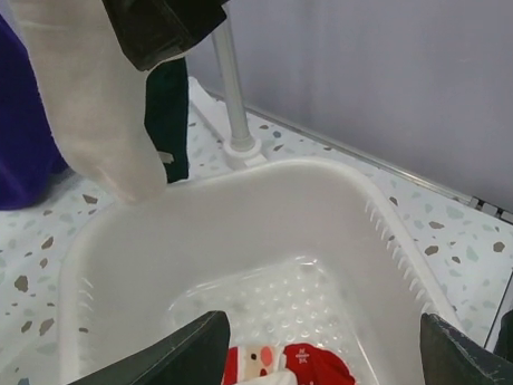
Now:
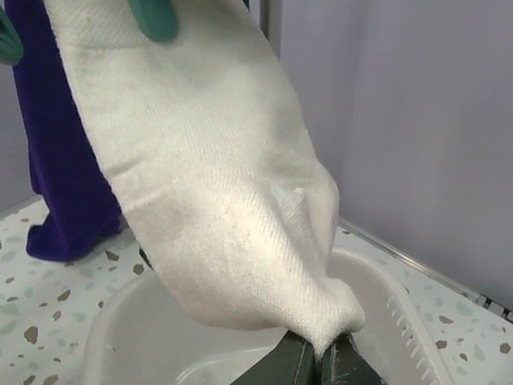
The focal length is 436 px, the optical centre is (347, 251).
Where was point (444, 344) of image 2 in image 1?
[435, 249]
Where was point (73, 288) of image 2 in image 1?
[55, 235]
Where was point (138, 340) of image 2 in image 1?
[117, 273]
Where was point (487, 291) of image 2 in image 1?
[480, 193]
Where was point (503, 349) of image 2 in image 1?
[497, 248]
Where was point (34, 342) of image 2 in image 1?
[25, 290]
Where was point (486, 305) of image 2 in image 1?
[479, 206]
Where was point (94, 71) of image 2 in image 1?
out of view
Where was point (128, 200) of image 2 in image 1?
moved
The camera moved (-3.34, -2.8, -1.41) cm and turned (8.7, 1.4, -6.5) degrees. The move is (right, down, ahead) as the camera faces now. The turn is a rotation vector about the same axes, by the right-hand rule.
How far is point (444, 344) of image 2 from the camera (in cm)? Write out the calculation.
Match in image 1: (435, 249)
Lens distortion: small
Without the rotation = (435, 249) rotated by (-8.7, -1.4, 6.5) degrees = (421, 325)
Disparity in x = 421 - 444 = -23 px
Pixels from centre = 421 - 347 = 74 px
Depth = (focal length * move right - pixels from centre * move ahead) / disparity = (436 * (-3.34) - 74 * (-1.41)) / (-23) = (-1456.24 - (-104.34)) / (-23) = -1351.9 / (-23) = 58.8 cm
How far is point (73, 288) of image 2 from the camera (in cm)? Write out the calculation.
Match in image 1: (55, 235)
Lens distortion: small
Without the rotation = (55, 235) rotated by (-8.7, -1.4, 6.5) degrees = (39, 267)
Disparity in x = 39 - 73 = -34 px
Pixels from centre = 39 - 347 = -308 px
Depth = (focal length * move right - pixels from centre * move ahead) / disparity = (436 * (-3.34) - (-308) * (-1.41)) / (-34) = (-1456.24 - 434.28) / (-34) = -1890.52 / (-34) = 55.6 cm
